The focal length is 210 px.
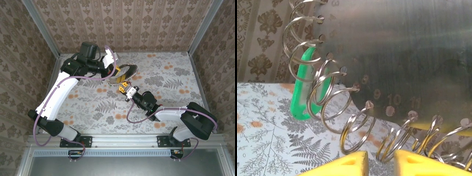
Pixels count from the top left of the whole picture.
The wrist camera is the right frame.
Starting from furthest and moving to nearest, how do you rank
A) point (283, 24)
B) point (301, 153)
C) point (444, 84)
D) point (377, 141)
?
point (283, 24)
point (377, 141)
point (301, 153)
point (444, 84)

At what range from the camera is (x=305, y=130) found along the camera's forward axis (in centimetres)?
49.5

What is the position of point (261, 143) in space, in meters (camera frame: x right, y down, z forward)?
(-0.171, 0.102, 0.418)

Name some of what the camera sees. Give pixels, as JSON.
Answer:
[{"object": "keyring", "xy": [344, 137]}]

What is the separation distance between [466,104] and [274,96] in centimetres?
56.1

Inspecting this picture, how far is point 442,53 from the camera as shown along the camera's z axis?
0.243 ft

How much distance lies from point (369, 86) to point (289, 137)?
40.3 cm

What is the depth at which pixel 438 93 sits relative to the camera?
0.077 meters

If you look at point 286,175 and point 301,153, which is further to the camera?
point 301,153

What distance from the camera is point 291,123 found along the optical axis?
49.7 cm

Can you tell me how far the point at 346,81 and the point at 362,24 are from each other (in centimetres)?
2.6

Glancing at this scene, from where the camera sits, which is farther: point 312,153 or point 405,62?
point 312,153

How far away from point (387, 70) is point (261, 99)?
0.522m

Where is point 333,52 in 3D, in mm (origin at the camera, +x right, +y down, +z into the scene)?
(-9, -17, 98)

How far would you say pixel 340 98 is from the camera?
0.700m

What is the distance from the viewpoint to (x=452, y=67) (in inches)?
2.88

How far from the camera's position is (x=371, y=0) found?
8.6cm

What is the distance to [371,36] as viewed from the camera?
0.088 m
